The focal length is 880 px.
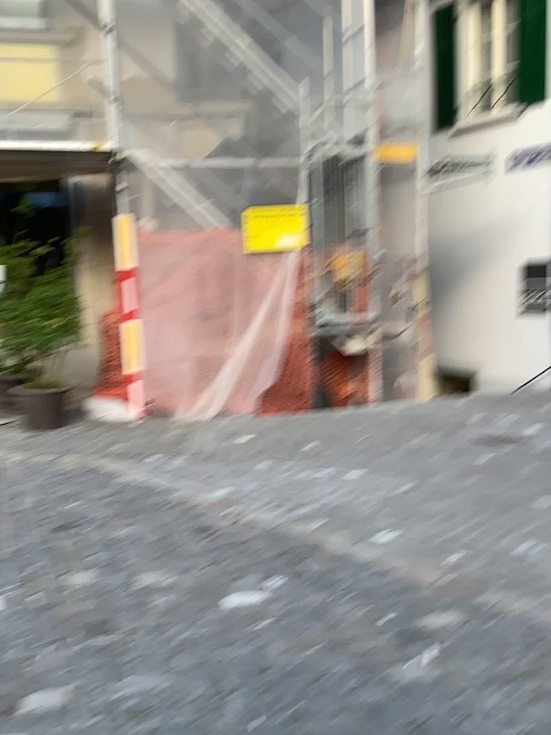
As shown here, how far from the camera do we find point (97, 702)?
8.48 ft

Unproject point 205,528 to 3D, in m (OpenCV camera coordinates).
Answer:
(-0.37, 0.85, 4.61)

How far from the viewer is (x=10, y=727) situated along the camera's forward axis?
2.44 meters

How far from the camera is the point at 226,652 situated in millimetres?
2937

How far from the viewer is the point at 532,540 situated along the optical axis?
4149 mm

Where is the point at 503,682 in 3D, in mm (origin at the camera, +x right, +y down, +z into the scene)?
(709, 980, 2681)

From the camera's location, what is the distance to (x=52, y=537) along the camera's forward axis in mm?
4447

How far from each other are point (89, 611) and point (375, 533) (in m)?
1.63

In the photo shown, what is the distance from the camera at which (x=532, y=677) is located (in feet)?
8.88

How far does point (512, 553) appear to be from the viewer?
398 centimetres

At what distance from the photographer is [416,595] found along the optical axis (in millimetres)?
3484

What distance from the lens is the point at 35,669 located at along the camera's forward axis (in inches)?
112

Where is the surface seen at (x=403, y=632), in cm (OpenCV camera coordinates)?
(46, 95, 309)
